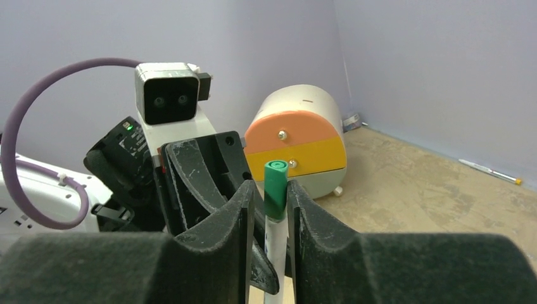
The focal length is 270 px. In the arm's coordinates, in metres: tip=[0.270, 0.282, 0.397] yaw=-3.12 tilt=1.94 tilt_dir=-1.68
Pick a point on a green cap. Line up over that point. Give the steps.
Green cap: at (275, 186)
Spot straight below the gripper: below the image
Offset right in the image ≈ 0.005 m
Offset up in the image ≈ -0.012 m (as if seen from straight overhead; perspective puts the point's pixel above the landing spot)
Image right, in the arm's axes = (cos(yaw), sin(yaw)) = (cos(-3.12), sin(-3.12)) = (-1.000, -0.022)
Image up, in the arm's axes = (-sin(yaw), cos(yaw)) = (0.022, -1.000)
Move = offset right · image right + offset up · image up = 0.005 · (-1.000, -0.022) + (-0.012) · (0.022, -1.000) = (-0.005, 0.012) m
Goal = tip + move = (0.270, 0.282) + (-0.005, 0.012) = (0.265, 0.294) m
Length of the move = √((-0.005)² + 0.012²) = 0.013 m
Lined up before the move (within 0.02 m)? 0.013 < 0.02, so yes
